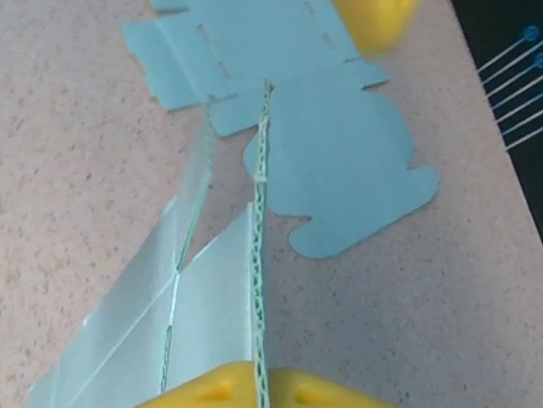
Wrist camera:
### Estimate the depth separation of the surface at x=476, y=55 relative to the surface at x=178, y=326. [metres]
~0.587 meters

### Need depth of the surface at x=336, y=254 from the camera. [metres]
~0.543 meters

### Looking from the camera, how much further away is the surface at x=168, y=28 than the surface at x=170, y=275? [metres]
~0.365 meters

